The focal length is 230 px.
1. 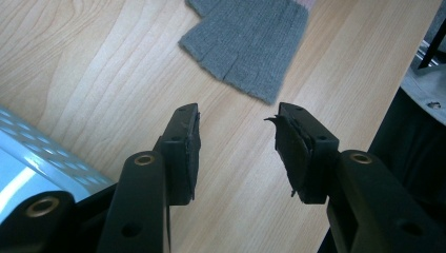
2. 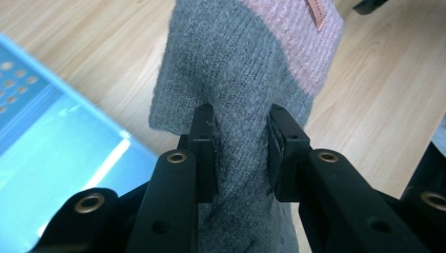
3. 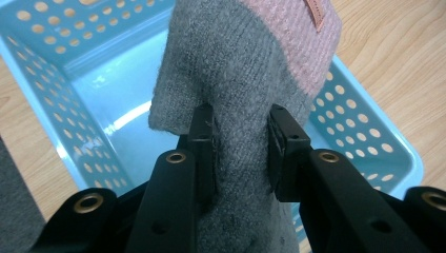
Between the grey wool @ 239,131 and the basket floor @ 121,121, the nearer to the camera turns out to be the grey wool.
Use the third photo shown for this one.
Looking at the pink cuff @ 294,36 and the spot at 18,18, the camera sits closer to the pink cuff @ 294,36.
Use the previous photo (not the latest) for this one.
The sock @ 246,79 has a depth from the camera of 9.1 cm.
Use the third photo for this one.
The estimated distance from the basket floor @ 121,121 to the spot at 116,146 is 2.6 cm.
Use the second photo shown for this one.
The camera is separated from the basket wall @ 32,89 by 28.1 cm.
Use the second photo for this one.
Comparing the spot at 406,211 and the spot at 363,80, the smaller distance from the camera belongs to the spot at 406,211.
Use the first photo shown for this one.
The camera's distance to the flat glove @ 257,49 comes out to 20.3 cm.
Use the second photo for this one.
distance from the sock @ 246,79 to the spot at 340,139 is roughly 23.5 cm
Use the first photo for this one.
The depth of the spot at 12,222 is 5.2 cm.
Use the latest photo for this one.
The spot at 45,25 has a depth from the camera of 20.5 cm.
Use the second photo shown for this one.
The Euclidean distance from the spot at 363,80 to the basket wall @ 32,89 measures 42.4 cm.
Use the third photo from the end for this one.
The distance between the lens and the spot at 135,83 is 18.4 cm.
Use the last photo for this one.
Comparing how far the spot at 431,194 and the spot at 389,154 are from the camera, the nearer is the spot at 431,194.
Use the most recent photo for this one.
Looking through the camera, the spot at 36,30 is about 20.3 cm away.
